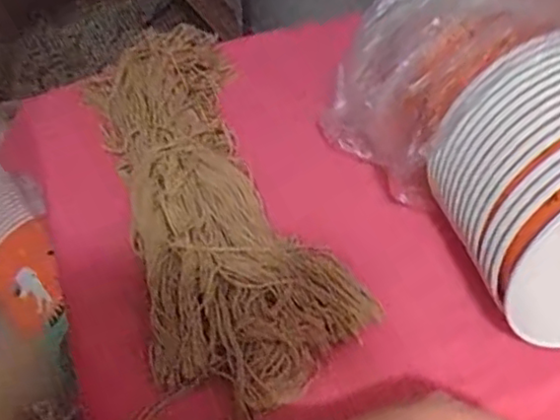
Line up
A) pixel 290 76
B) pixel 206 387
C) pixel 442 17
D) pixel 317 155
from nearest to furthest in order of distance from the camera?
pixel 206 387 → pixel 442 17 → pixel 317 155 → pixel 290 76

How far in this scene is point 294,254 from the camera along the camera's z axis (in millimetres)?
462

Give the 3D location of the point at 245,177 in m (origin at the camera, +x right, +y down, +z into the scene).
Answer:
(-0.027, -0.025, 0.502)

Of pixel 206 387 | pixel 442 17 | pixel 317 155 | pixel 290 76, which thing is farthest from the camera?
pixel 290 76

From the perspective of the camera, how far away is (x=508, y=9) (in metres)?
0.45

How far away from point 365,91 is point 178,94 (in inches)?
6.65

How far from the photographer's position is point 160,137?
0.53m

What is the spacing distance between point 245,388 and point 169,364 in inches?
2.07

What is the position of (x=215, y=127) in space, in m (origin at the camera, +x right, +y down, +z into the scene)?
(-0.057, -0.073, 0.582)

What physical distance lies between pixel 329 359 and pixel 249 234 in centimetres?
10.7

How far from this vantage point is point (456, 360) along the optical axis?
1.450 feet

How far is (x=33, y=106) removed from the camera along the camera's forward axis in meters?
0.71

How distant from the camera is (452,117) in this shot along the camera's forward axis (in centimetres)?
44.5

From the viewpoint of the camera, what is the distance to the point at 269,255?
17.95 inches

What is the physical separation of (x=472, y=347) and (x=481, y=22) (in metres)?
0.23

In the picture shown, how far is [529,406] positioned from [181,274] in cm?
24.4

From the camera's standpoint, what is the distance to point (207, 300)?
0.43 m

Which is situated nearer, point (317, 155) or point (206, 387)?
point (206, 387)

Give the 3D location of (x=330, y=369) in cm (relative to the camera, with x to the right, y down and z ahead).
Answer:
(3.3, 10.3, 42.6)

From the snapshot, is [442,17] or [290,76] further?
[290,76]

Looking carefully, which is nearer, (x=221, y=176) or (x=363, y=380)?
(x=363, y=380)

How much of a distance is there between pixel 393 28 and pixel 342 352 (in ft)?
0.81

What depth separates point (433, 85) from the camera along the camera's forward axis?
44.7cm
